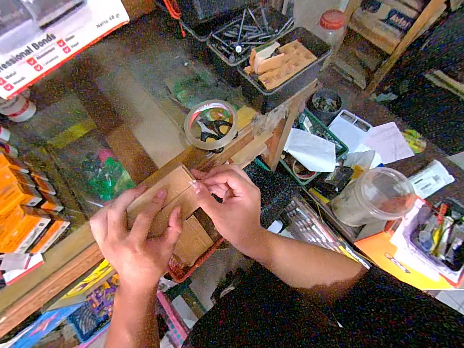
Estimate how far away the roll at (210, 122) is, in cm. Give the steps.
Edges: (183, 125), (237, 125)
True span ≈ 9.1 cm
Apparent span = 237 - 183 = 54 px
Focal length ≈ 210 px
Distance = focal length × true span / apparent span = 210 × 9.1 / 54 = 35.4 cm
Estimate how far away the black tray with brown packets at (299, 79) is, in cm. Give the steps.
Edges: (245, 98), (325, 42)
True span ≈ 16.0 cm
Apparent span = √((325 - 245)² + (98 - 42)²) = 98 px
Distance = focal length × true span / apparent span = 210 × 16.0 / 98 = 34.3 cm
